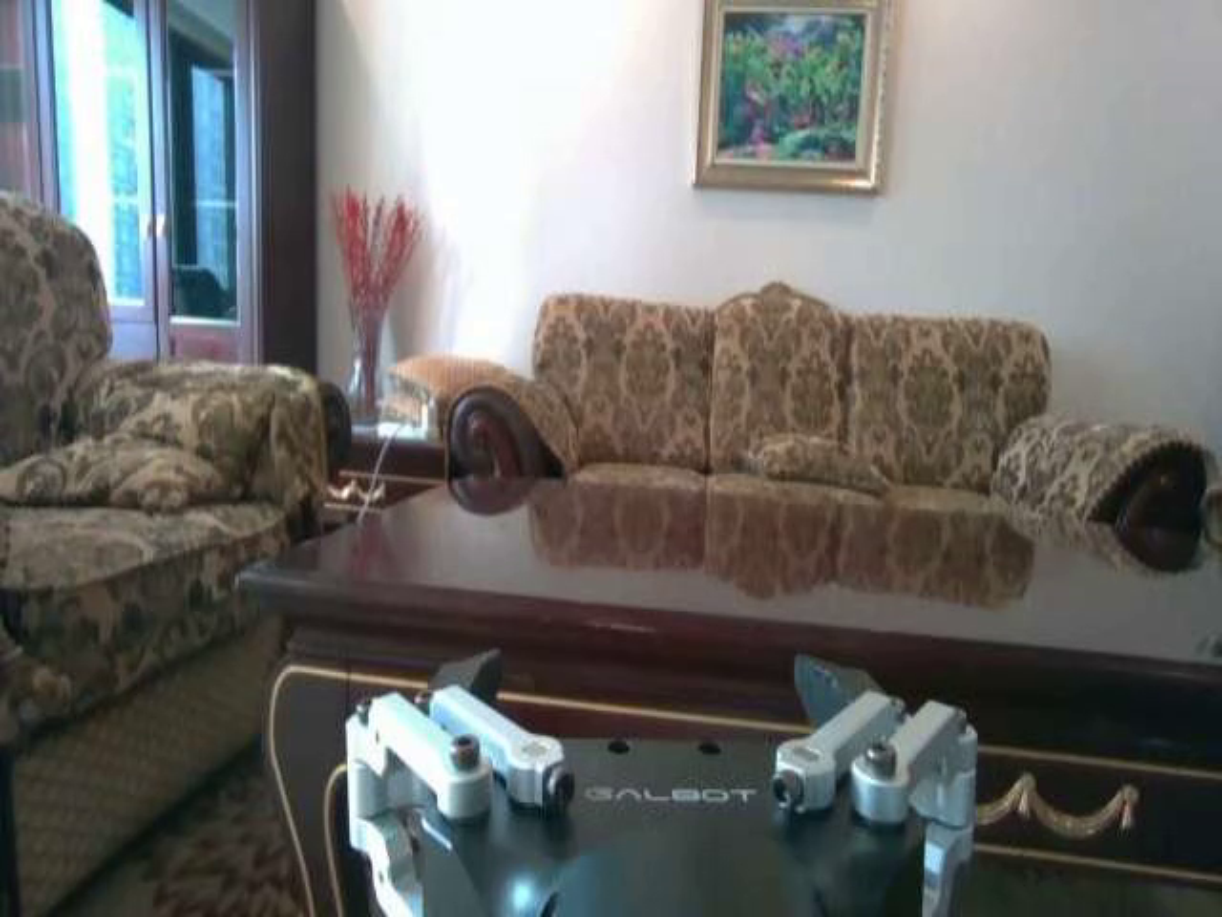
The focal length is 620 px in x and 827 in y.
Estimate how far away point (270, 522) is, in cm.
134.5
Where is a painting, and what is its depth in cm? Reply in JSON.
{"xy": [795, 71], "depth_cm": 268.2}
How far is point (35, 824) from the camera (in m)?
0.939
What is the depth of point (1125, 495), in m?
1.782
